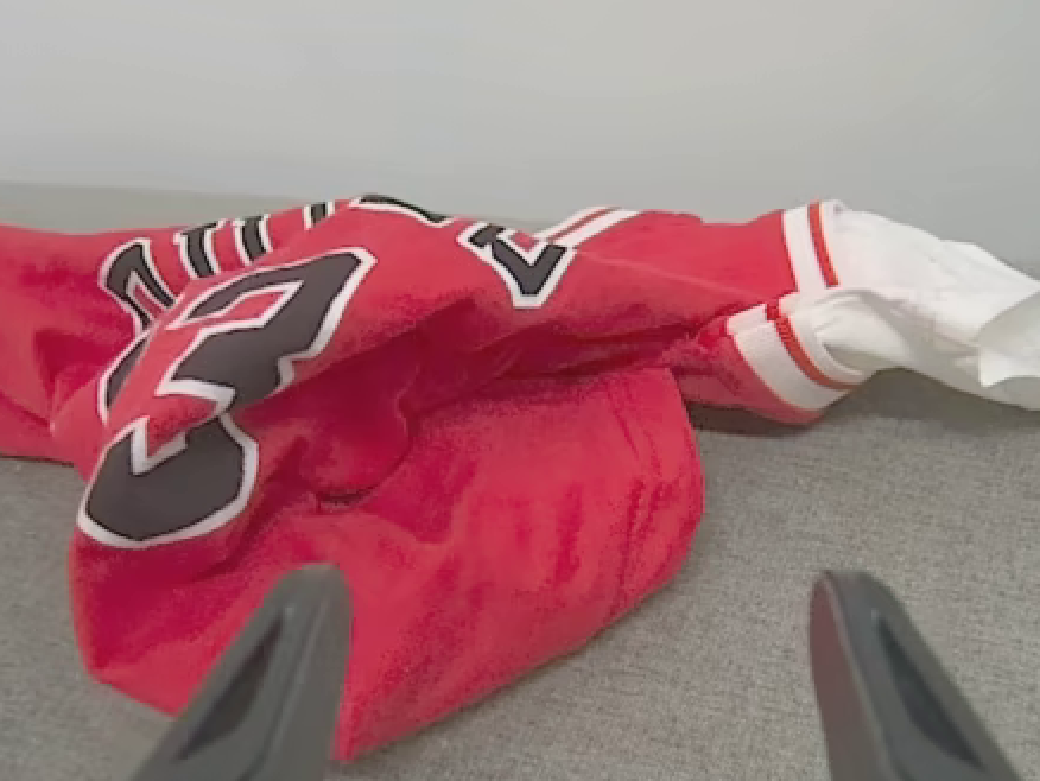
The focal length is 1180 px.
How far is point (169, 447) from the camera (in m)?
0.229
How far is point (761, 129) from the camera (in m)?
0.586
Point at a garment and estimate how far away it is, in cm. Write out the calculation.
Location: (362, 383)
Edge pixels: (466, 703), (482, 221)
Apparent span = √((482 − 466)² + (703 − 221)²) = 482 px
Real span ≈ 10.2 cm
Distance = focal length × real span ÷ apparent span = 1180 × 10.2 ÷ 482 = 25.0 cm
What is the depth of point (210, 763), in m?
0.086
